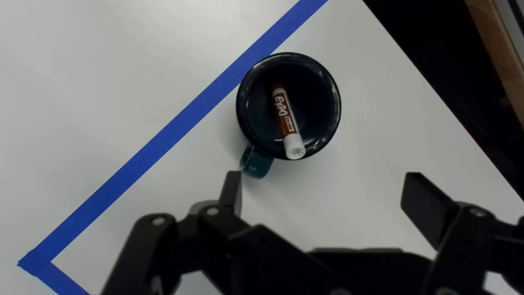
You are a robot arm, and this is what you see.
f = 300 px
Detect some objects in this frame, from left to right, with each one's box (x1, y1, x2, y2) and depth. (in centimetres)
- blue tape: [18, 0, 328, 285]; 36.1 cm
- dark teal mug: [236, 52, 341, 179]; 32.9 cm

